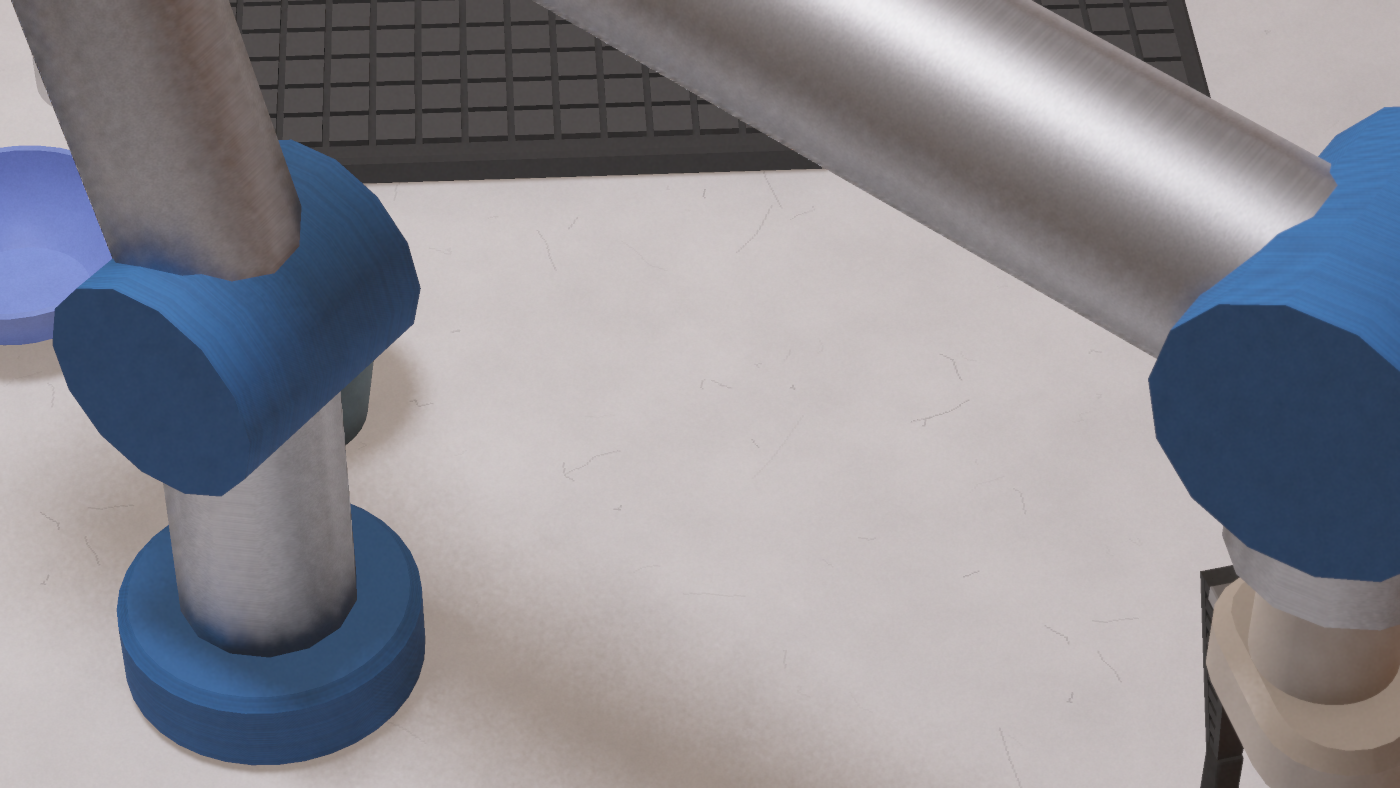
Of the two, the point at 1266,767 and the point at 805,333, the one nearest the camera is the point at 1266,767.
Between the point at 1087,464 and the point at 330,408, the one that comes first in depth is the point at 330,408.
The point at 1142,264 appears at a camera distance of 0.8 m.
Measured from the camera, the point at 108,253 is 1.4 m away.
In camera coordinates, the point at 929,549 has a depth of 1.3 m.
